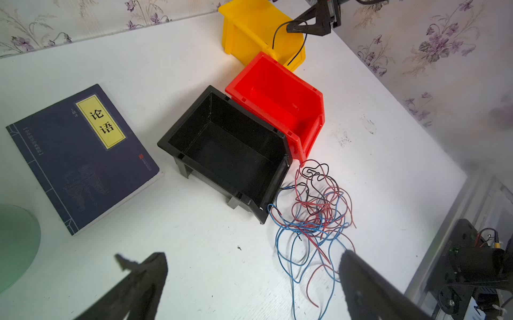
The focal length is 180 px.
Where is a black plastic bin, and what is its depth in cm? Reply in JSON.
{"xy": [220, 142], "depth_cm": 33.1}
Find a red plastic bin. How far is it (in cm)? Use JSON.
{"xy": [266, 88], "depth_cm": 37.9}
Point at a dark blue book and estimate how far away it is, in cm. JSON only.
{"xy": [89, 161], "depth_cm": 26.3}
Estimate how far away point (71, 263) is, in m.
0.227
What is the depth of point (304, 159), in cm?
32.1
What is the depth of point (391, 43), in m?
0.548
